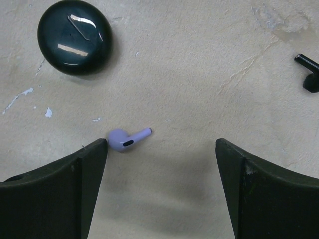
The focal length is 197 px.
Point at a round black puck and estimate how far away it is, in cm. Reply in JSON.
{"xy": [75, 35], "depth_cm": 12.4}
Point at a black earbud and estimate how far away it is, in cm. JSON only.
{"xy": [311, 76], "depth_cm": 15.1}
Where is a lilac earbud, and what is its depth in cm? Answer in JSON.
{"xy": [127, 139], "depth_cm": 14.3}
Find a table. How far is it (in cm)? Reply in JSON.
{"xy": [199, 49], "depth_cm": 14.9}
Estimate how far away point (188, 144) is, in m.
0.157
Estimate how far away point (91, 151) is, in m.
0.117
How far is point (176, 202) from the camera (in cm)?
16.3
